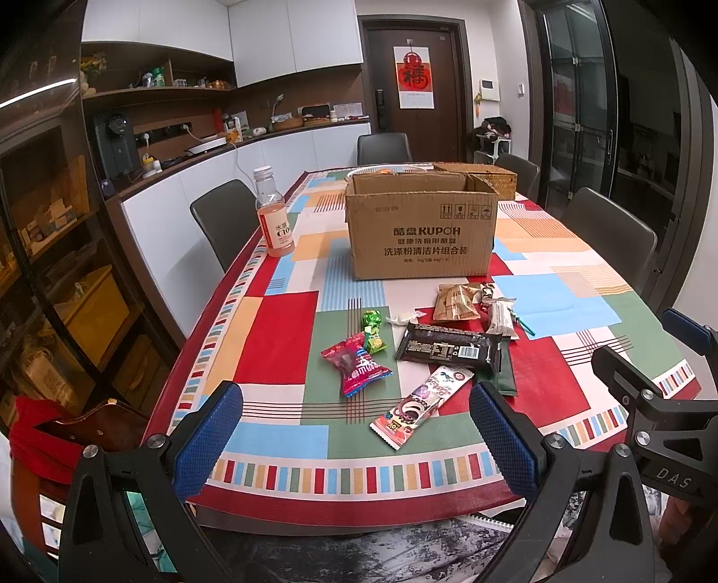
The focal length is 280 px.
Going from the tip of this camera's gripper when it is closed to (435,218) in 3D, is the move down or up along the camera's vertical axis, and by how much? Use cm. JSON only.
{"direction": "up", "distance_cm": 16.3}

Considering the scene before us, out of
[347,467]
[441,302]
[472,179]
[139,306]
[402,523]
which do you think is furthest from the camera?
[139,306]

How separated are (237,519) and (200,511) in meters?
0.04

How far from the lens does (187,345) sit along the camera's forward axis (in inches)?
15.05

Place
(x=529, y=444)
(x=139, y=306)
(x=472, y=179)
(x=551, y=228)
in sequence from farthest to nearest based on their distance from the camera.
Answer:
(x=139, y=306)
(x=551, y=228)
(x=472, y=179)
(x=529, y=444)

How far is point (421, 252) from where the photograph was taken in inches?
16.53

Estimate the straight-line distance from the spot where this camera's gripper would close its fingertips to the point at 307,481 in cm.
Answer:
16.7

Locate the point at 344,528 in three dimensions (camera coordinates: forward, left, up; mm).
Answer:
(183, 10, -194)

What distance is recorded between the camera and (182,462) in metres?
0.06

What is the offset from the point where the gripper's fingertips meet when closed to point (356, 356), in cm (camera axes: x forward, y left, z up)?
(17.3, -0.1, -2.2)

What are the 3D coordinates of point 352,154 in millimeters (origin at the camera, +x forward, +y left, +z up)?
(1979, 25, 1205)

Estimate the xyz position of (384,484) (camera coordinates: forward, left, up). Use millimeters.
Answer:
(214, -26, -164)

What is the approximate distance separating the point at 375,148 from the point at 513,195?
129.1 cm

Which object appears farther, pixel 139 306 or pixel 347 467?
pixel 139 306

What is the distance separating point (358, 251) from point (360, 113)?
218.1cm

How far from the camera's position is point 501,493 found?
18.4cm

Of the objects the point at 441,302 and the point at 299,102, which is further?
the point at 299,102

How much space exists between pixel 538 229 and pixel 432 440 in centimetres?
61.8

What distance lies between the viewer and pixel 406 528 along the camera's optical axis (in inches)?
7.08

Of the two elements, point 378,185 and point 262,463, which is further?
point 378,185

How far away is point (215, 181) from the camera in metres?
1.26

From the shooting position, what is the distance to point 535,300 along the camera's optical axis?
0.38 meters

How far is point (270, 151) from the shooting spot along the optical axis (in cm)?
192.1

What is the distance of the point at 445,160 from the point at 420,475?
2840 millimetres

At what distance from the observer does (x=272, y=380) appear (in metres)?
0.32

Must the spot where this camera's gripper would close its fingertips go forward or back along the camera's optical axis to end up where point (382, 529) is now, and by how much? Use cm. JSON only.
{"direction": "forward", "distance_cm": 4.8}

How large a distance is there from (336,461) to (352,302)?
0.24m
